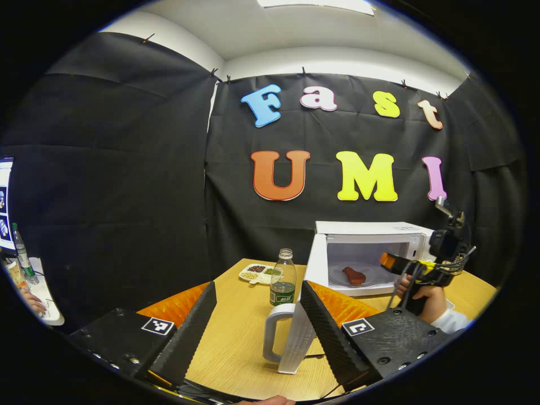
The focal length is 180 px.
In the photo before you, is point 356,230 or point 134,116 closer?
point 356,230

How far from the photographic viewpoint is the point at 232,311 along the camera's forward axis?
1.258ft

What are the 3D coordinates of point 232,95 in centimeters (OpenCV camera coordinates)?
(-25.3, -84.9, 102.5)

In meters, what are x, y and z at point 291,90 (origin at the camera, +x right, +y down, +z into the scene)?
(0.143, -0.829, 0.951)

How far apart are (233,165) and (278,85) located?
0.706 metres

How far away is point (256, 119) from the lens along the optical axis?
98.0 cm

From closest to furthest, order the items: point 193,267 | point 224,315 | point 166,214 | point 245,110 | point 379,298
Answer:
point 224,315 → point 379,298 → point 166,214 → point 193,267 → point 245,110

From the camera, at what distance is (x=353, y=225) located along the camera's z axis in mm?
588

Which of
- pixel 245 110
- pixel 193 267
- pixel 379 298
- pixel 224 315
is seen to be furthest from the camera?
pixel 245 110

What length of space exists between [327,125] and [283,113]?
0.895 feet

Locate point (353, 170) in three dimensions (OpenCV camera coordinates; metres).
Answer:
(0.439, -0.193, 0.858)

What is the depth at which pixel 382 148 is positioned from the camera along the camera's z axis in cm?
82.7

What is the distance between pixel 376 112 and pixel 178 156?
1194 mm

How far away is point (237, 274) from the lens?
2.059ft

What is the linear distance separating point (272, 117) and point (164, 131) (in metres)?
0.620

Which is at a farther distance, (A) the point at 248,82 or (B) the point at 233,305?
(A) the point at 248,82

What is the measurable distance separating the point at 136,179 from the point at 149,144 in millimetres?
208

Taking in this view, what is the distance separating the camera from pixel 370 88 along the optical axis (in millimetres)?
832

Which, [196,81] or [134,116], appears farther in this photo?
[196,81]

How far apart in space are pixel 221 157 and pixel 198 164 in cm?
14.1

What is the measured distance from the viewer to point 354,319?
0.243 feet

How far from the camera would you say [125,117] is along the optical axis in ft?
1.831

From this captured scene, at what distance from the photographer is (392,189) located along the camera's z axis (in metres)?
0.798
